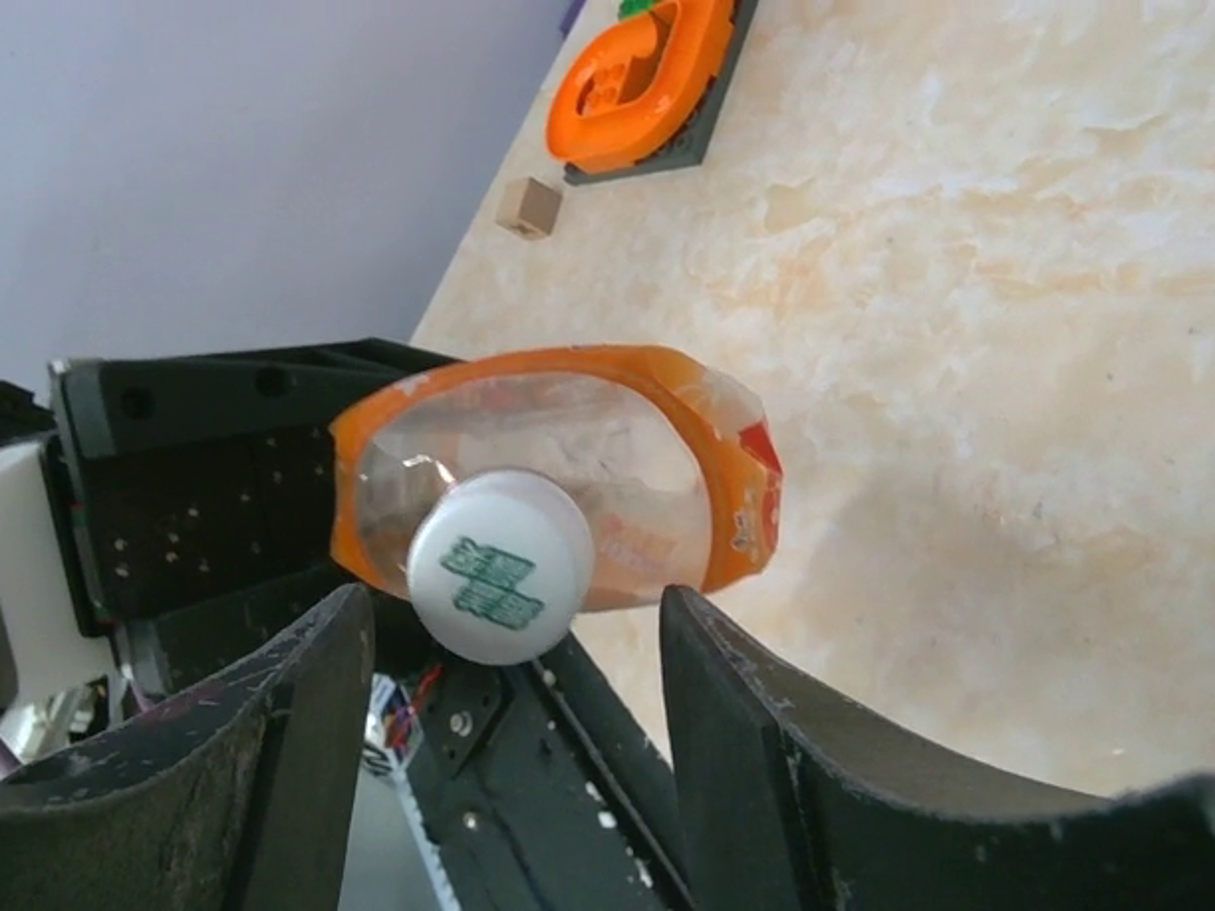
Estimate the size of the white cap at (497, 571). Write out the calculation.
Actual size: about 3.3 cm
Edges: (451, 650), (549, 482)
Apparent size = sqrt((549 - 451)^2 + (650 - 482)^2) = 194 px
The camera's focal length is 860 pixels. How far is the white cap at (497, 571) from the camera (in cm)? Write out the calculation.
Depth = focal length * actual size / apparent size = 860 * 3.3 / 194 = 14.6 cm
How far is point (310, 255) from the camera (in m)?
0.717
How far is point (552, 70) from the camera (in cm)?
66.4
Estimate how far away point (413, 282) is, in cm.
76.6
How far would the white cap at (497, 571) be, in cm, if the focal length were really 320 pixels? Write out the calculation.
Depth = focal length * actual size / apparent size = 320 * 3.3 / 194 = 5.4 cm
